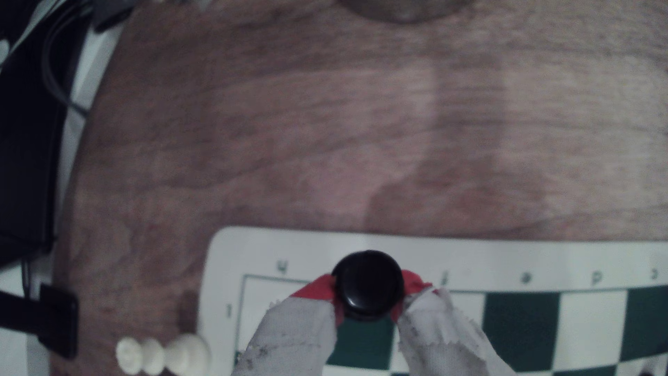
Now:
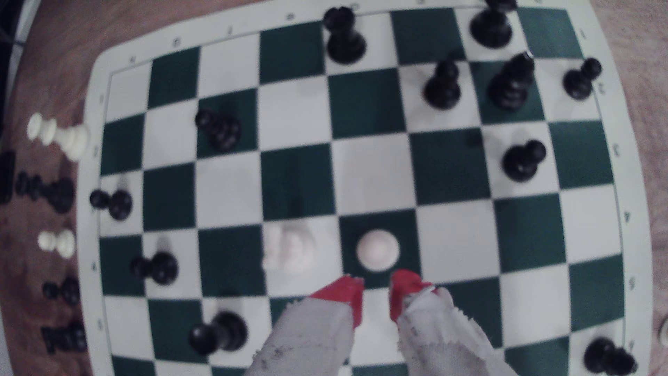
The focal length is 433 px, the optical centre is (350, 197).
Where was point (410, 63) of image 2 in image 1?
[630, 360]
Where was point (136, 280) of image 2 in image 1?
out of view
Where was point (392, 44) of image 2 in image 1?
[622, 336]
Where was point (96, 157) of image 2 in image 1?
out of view
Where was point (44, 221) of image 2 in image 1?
out of view
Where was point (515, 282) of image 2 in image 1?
out of view
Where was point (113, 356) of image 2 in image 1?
out of view
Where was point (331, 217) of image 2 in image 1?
out of view
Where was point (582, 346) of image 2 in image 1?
out of view
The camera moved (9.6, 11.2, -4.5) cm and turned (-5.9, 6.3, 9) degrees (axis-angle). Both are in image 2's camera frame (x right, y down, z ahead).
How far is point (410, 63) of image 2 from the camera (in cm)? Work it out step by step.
Match in image 1: (630, 360)
Lens distortion: too large to triangulate
Depth ≈ 21.3 cm
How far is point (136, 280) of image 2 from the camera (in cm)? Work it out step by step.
Match in image 1: out of view, so can't triangulate
Depth ≈ 21.1 cm
